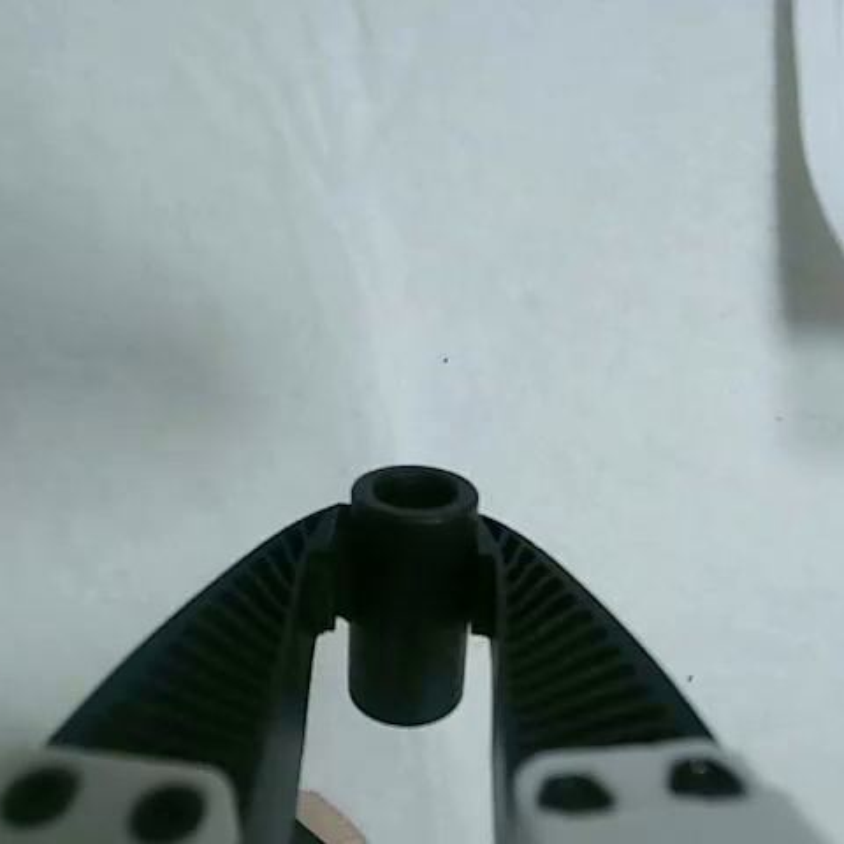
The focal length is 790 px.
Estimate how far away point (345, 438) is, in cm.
20.1
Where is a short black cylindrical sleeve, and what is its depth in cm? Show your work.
Location: (408, 619)
Edge pixels: (397, 723), (416, 468)
Apparent size = √((416 − 397)² + (723 − 468)²) = 256 px
Physical size ≈ 4.4 cm
Depth = focal length × physical size ÷ apparent size = 790 × 4.4 ÷ 256 = 13.6 cm
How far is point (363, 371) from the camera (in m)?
0.198
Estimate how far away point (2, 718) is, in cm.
20.9
